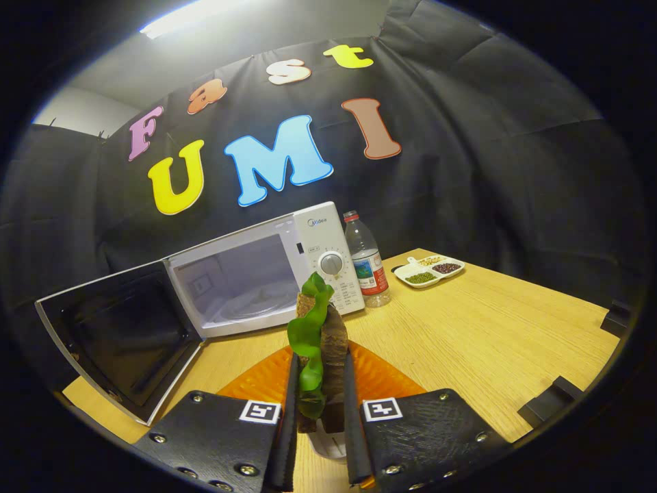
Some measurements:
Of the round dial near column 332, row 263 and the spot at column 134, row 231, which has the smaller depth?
round dial near column 332, row 263
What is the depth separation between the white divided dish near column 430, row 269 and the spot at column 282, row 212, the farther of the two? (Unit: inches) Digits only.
8.6
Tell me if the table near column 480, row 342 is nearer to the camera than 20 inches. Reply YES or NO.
YES
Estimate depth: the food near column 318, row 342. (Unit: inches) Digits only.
4.6
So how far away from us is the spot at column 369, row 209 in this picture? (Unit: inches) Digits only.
29.2
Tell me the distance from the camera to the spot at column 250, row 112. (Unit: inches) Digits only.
27.2
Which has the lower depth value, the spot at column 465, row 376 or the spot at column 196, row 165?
spot at column 465, row 376
